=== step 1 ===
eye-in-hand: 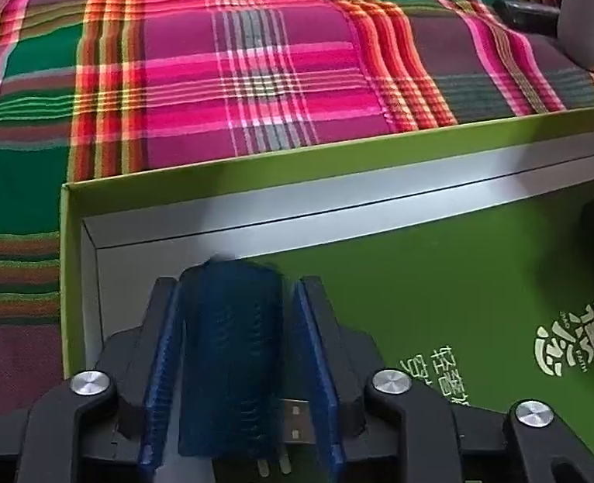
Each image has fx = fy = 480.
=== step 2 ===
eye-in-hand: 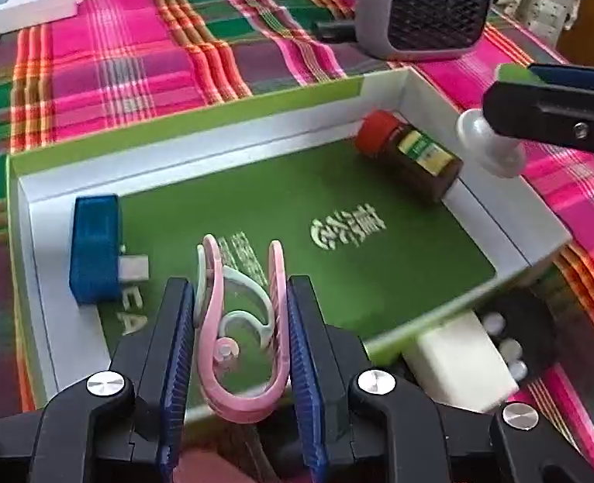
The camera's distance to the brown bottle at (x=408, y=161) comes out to 24.1 cm.
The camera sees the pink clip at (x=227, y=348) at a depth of 10.9 cm.
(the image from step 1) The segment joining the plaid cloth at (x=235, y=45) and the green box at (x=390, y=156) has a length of 9.7 cm.
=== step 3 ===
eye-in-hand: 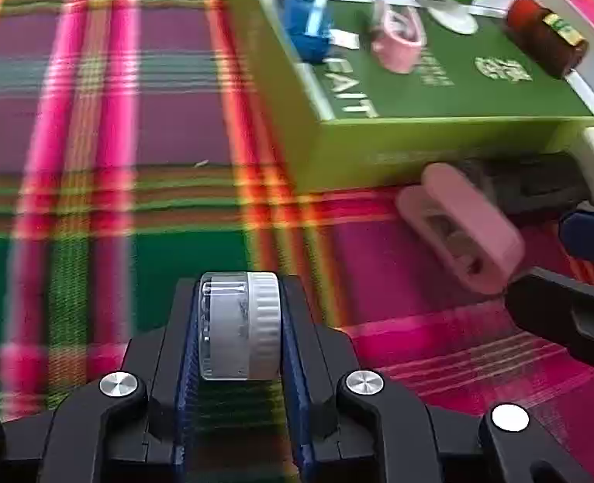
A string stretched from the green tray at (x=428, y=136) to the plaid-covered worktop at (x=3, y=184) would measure 14.7 cm.
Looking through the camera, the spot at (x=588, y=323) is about 10.6 cm away.
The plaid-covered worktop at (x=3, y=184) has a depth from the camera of 14.1 cm.
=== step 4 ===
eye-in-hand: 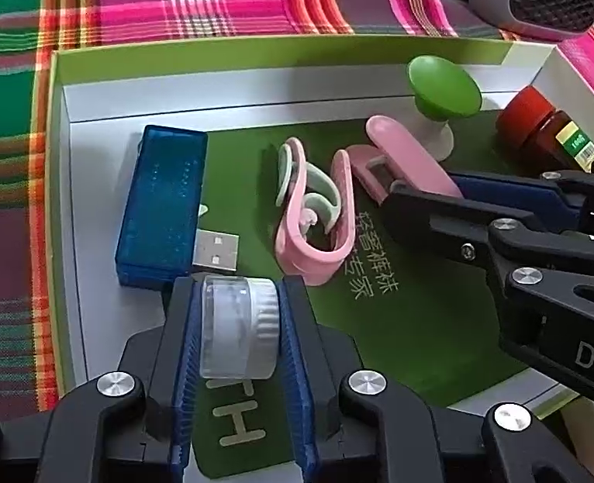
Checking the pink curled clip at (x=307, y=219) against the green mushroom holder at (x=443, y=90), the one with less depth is the pink curled clip.
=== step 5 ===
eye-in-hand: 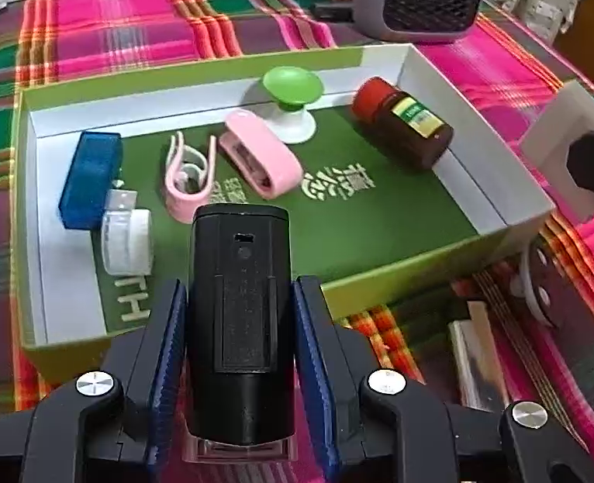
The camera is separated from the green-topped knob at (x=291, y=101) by 23.8 cm.
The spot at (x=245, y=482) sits 15.6 cm from the camera.
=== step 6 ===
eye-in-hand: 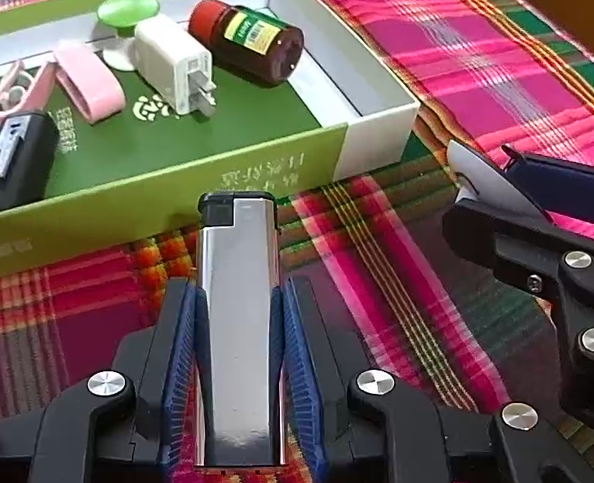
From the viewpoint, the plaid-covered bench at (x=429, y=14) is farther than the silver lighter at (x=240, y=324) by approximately 18.5 cm.
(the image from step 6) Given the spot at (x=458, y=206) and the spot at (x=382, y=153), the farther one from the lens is the spot at (x=382, y=153).
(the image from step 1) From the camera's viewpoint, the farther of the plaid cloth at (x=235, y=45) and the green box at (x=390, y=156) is the plaid cloth.
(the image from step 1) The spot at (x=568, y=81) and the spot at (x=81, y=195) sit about 24.6 cm from each other.
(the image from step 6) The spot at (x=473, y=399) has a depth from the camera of 15.7 cm.
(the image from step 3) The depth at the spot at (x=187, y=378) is 8.5 cm.
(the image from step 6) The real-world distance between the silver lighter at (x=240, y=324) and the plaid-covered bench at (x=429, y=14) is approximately 28.1 cm.
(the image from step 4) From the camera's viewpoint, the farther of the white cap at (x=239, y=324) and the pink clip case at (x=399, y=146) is the pink clip case.
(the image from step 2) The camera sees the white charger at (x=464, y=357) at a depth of 17.3 cm.
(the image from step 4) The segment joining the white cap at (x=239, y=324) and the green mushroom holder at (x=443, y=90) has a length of 11.9 cm.
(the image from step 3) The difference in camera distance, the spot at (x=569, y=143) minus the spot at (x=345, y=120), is 5.0 cm.
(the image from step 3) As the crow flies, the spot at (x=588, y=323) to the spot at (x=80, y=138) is 17.4 cm.
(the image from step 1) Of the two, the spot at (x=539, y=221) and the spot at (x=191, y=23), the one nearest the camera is the spot at (x=539, y=221).
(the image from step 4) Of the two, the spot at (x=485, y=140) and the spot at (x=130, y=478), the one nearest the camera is the spot at (x=130, y=478).
